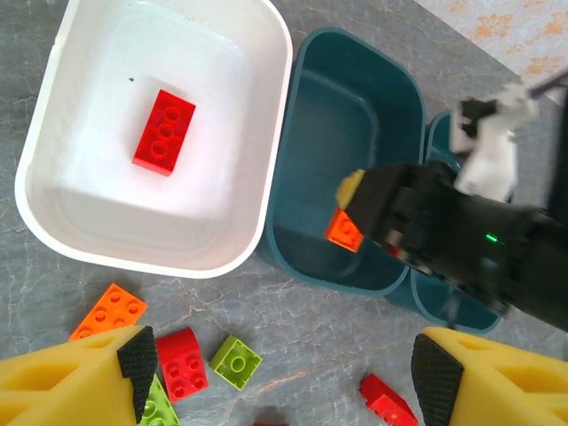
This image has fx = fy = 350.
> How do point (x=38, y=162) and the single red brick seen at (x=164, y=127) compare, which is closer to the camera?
point (x=38, y=162)
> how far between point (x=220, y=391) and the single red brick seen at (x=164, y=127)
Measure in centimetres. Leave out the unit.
23.5
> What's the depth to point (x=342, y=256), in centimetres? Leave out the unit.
38.4
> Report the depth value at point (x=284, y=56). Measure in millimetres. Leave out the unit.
306
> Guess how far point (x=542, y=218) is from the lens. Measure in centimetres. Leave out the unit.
18.1
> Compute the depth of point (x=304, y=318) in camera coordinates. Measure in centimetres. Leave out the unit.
35.7
